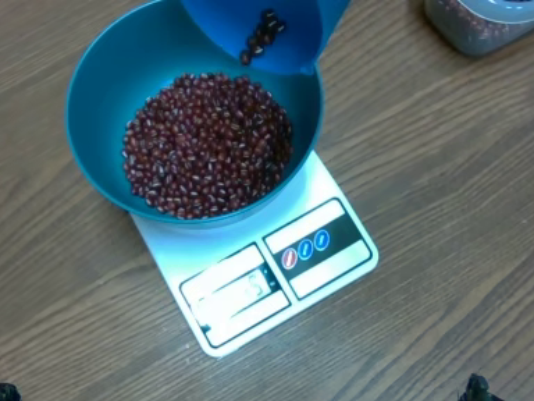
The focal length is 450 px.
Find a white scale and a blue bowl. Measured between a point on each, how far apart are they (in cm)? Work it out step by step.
White scale: pixel (249, 270), depth ≈ 34.2 cm
Blue bowl: pixel (153, 48), depth ≈ 33.4 cm
Offset in the image plane ≈ 18.0 cm
Depth offset = 34.2 - 33.4 = 0.8 cm
Distance = √(offset in the image plane² + depth offset²) = √(18.0² + 0.8²) = 18.0 cm
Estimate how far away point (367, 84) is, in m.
0.40
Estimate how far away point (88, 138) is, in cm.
30.7
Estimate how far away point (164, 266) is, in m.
0.35
